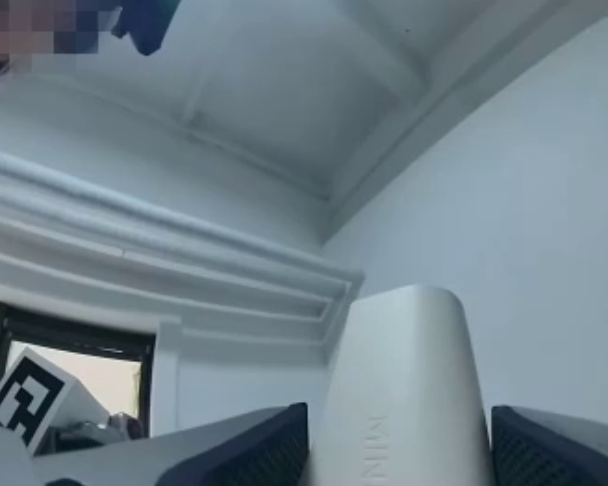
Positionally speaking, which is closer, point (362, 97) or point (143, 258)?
point (143, 258)

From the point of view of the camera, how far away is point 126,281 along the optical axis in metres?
1.75

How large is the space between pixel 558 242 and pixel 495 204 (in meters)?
0.40

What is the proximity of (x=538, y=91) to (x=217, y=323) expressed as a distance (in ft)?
8.14

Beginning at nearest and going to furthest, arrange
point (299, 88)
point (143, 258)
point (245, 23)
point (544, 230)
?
point (544, 230) → point (143, 258) → point (245, 23) → point (299, 88)

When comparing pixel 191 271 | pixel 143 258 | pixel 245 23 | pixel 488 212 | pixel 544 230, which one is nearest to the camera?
pixel 544 230

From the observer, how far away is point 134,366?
176.8cm

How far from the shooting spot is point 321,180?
10.941 feet

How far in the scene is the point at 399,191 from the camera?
1.95 m

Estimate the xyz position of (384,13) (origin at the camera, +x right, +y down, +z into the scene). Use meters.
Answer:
(0.551, -1.979, 2.027)

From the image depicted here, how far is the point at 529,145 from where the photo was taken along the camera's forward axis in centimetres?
112.8

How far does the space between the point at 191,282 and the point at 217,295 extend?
199 millimetres

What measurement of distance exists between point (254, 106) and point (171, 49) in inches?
34.97

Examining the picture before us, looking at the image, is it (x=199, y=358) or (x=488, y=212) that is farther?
(x=199, y=358)

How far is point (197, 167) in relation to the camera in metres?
2.55

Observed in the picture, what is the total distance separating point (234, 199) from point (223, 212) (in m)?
0.21

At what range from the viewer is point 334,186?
3.17 meters

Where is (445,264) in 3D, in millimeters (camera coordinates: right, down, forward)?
(753, 109, 1380)

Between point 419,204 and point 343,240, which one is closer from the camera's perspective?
point 419,204

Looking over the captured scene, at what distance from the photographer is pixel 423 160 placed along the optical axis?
1.83 meters

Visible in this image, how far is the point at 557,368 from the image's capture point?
716 millimetres

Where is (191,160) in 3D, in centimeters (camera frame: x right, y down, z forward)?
(-101.6, -73.0, 256.7)

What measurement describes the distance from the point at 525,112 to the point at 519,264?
92.3 cm
